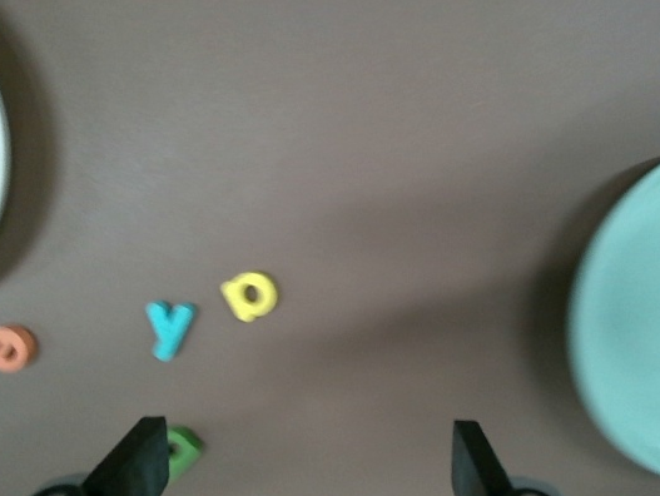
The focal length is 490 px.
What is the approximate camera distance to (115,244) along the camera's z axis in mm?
278

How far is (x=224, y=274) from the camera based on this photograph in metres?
0.278

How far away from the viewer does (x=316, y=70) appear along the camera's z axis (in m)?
0.260

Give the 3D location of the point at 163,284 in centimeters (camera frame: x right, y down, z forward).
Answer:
(-9.5, 2.1, 28.0)

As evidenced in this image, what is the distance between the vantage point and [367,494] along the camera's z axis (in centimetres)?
29.5

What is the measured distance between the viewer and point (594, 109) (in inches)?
10.10

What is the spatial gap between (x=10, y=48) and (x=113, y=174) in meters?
0.084

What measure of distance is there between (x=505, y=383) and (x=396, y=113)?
0.168 m

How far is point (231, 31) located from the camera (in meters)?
0.259

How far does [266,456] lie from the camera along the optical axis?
29.3 cm

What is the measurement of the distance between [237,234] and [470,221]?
0.428ft

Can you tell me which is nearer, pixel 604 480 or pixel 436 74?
pixel 436 74

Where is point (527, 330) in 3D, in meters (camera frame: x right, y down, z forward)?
(0.114, 0.047, 0.275)

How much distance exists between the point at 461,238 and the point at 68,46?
237 millimetres

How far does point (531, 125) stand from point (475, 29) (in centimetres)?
5.9

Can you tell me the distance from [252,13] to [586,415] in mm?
297

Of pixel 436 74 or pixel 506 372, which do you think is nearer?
pixel 436 74

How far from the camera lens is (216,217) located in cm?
27.4

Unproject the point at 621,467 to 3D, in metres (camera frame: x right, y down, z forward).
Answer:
(0.178, 0.134, 0.285)

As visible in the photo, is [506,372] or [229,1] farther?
[506,372]

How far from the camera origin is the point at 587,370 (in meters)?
0.256
